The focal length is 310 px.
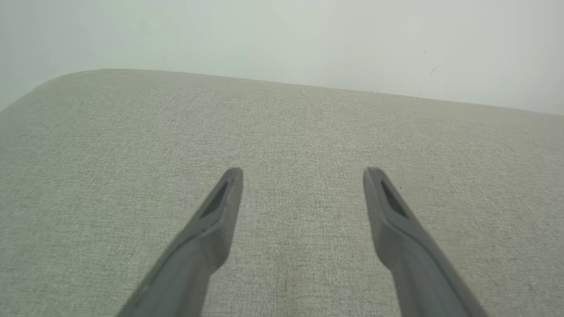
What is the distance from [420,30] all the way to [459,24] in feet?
0.245

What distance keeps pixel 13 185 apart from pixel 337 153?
0.264m

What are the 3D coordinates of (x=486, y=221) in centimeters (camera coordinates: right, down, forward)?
(16.4, 5.1, 23.6)

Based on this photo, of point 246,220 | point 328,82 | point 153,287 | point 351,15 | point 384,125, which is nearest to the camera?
point 153,287

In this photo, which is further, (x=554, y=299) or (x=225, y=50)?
(x=225, y=50)

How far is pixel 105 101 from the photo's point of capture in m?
0.343

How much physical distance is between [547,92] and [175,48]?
0.799m

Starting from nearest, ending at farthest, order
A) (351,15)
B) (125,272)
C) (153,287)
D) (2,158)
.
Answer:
(153,287), (125,272), (2,158), (351,15)

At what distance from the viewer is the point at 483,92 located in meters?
0.628

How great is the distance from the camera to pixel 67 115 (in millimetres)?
319

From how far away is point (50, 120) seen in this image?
0.311 meters

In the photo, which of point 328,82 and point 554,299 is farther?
point 328,82

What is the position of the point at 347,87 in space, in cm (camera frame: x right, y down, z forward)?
(13.6, -14.9, 62.1)

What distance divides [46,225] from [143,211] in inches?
2.42

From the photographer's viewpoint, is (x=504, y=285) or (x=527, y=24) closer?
(x=504, y=285)

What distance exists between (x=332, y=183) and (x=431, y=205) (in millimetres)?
82

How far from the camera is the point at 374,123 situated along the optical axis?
0.342m

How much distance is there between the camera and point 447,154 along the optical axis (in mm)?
303

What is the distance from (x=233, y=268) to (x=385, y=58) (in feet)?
1.732

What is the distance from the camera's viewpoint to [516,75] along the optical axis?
1.988 ft

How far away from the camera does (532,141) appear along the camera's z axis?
1.161ft

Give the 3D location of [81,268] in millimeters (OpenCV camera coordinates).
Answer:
(-121, 66, 188)

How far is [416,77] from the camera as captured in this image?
60.8 cm
